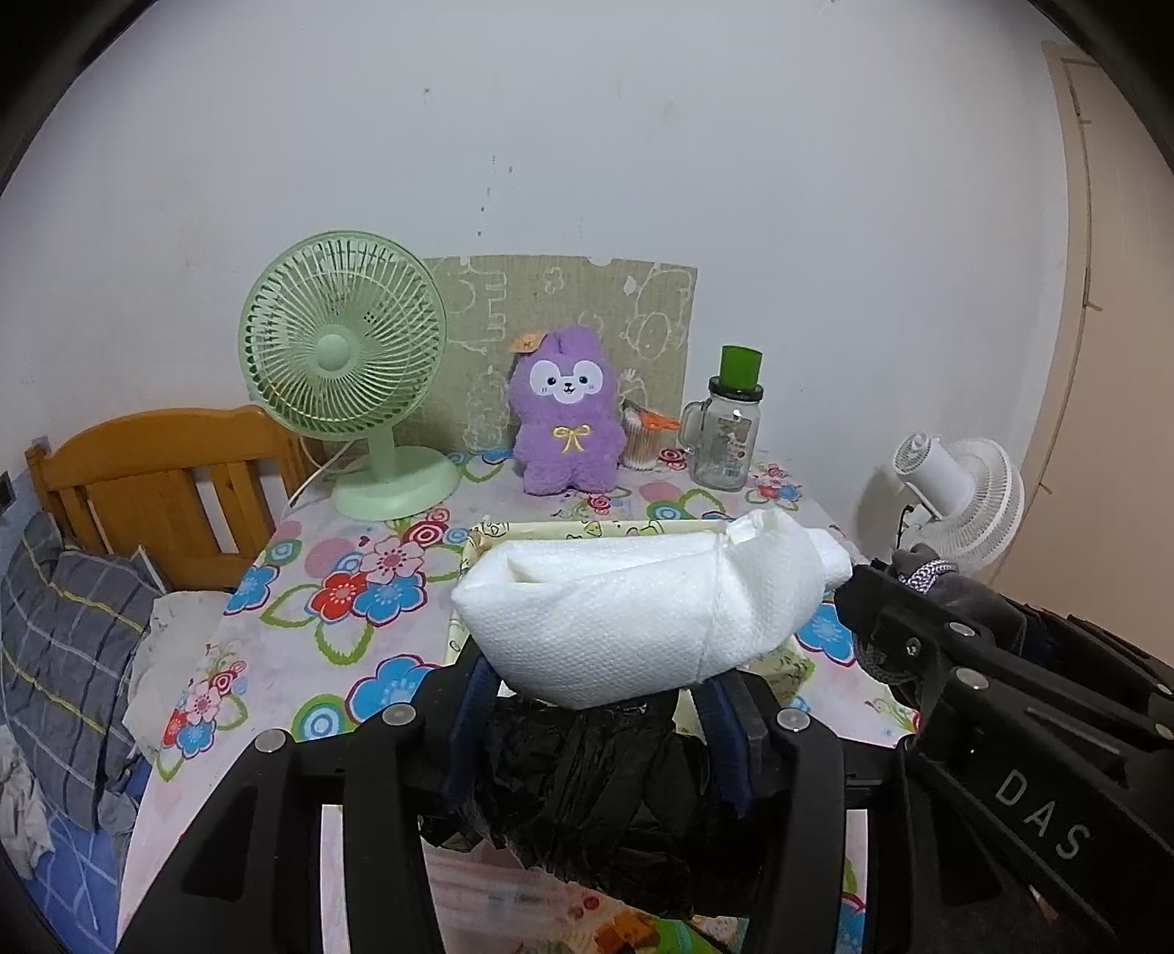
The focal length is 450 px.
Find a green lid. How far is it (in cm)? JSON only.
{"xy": [739, 362], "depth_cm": 51.4}
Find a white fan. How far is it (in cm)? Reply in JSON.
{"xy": [968, 485], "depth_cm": 60.6}
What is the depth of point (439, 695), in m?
0.084
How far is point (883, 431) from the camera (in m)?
0.757
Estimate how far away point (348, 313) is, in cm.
33.6
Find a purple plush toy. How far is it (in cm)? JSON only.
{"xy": [569, 442], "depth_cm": 53.6}
